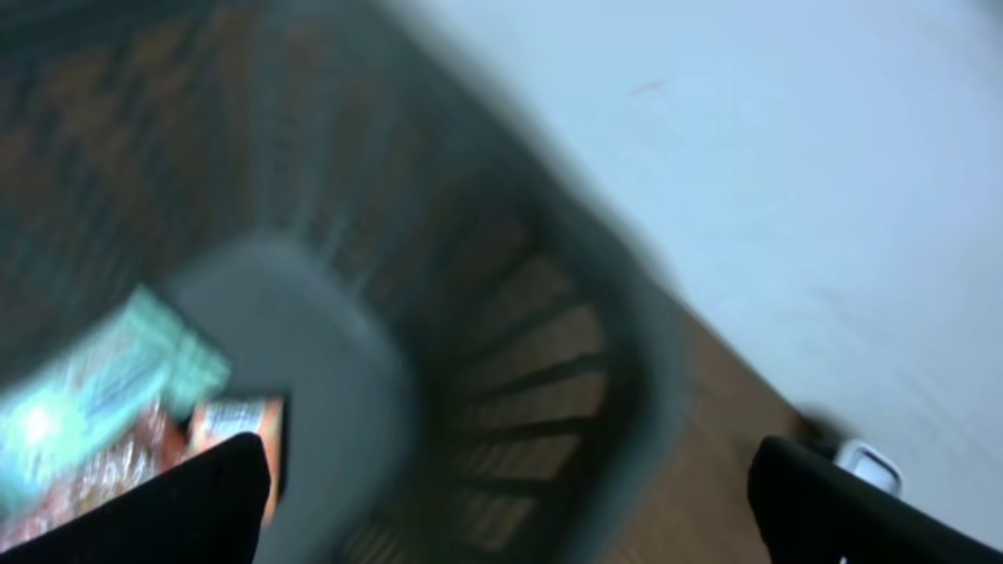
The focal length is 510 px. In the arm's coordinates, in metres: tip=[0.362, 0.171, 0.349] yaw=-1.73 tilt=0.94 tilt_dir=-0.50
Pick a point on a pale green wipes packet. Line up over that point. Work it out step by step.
Pale green wipes packet: pixel (141, 361)
Spot straight below the gripper: (312, 488)
Error right in the picture ≈ -0.122 m
Error up in the picture ≈ 0.077 m
Picture right, in the arm's axes = (cos(yaw), sin(yaw)) = (cos(-1.73), sin(-1.73)) = (-0.159, -0.987)
Picture up, in the arm's axes = (-sin(yaw), cos(yaw)) = (0.987, -0.159)
Move = error right · picture right + error up · picture up = -0.122 · (-0.159, -0.987) + 0.077 · (0.987, -0.159) = (0.095, 0.108) m
Goal = tip + move = (0.362, 0.171) + (0.095, 0.108) = (0.457, 0.279) m
Length of the move = √(0.095² + 0.108²) = 0.144 m
Lined up to begin with (within 0.02 m)? 0.144 ≥ 0.02, so no
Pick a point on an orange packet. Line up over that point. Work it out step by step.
Orange packet: pixel (224, 417)
Spot straight below the gripper: (312, 488)
Error right in the picture ≈ -0.065 m
Error up in the picture ≈ 0.043 m
Picture right, in the arm's axes = (cos(yaw), sin(yaw)) = (cos(-1.73), sin(-1.73)) = (-0.159, -0.987)
Picture up, in the arm's axes = (-sin(yaw), cos(yaw)) = (0.987, -0.159)
Move = error right · picture right + error up · picture up = -0.065 · (-0.159, -0.987) + 0.043 · (0.987, -0.159) = (0.053, 0.057) m
Goal = tip + move = (0.362, 0.171) + (0.053, 0.057) = (0.415, 0.228) m
Length of the move = √(0.053² + 0.057²) = 0.078 m
Lined up to begin with (within 0.02 m)? 0.078 ≥ 0.02, so no
